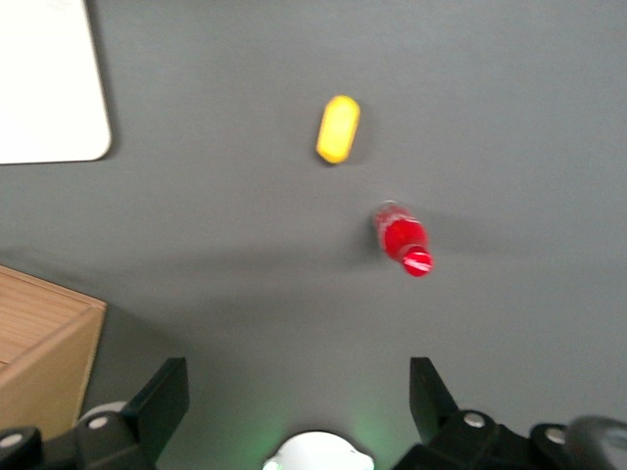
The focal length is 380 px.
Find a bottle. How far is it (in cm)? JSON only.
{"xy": [402, 235], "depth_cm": 40.1}
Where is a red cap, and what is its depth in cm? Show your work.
Position in the image: (416, 261)
Edge pixels: (408, 252), (428, 272)
Span in the image = sqrt((428 - 408)^2 + (272 - 252)^2) = 28 px
Physical span ≈ 2.7 cm
Distance = focal length * physical span / span in the image = 380 * 2.7 / 28 = 36.6 cm
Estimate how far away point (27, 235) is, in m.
0.55
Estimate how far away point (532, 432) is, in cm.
10.8
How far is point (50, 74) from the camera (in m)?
0.49
